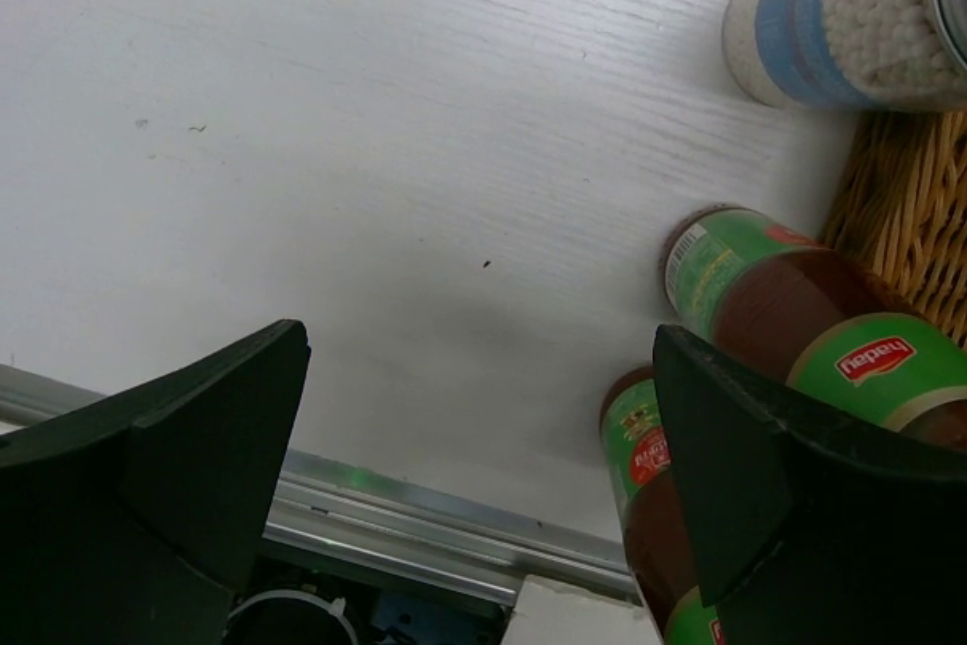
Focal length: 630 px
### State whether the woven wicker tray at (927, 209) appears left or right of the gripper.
Right

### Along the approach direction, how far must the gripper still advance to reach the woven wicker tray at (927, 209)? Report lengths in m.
About 0.060m

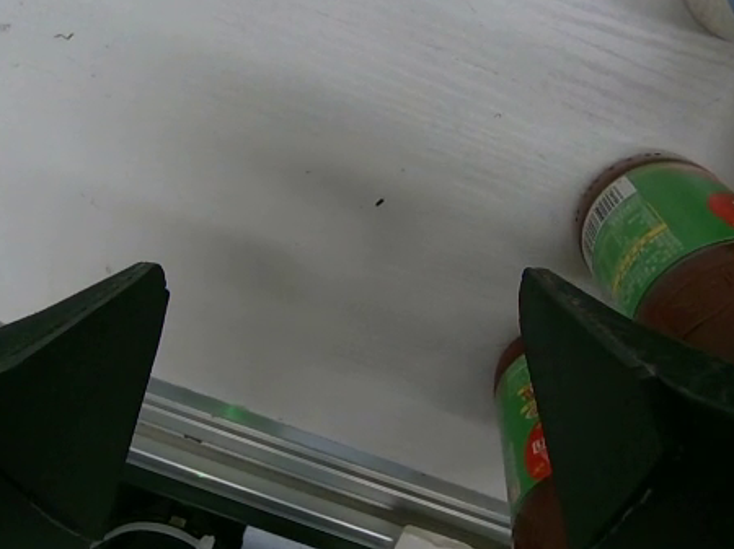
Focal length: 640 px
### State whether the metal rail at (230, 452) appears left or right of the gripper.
Left

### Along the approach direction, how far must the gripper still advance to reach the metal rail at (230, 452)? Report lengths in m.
About 0.023m

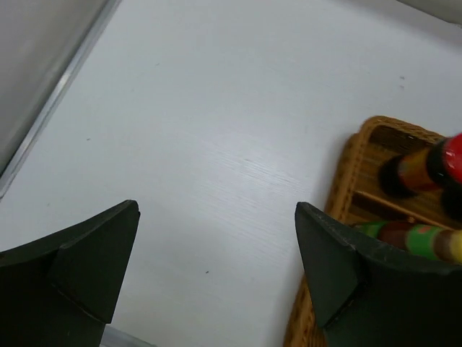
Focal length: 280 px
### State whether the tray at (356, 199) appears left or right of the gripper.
Right

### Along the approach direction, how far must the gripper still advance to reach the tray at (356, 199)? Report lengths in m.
About 0.154m

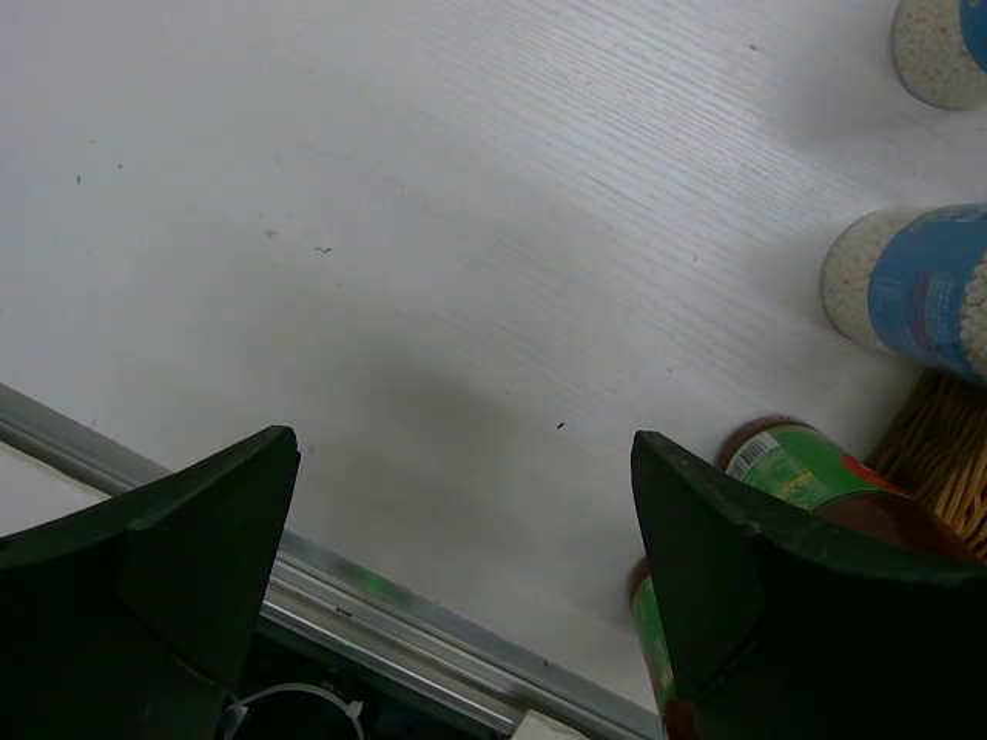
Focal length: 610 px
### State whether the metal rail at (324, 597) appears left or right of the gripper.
Left

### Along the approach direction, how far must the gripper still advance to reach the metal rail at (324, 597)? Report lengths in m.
About 0.032m

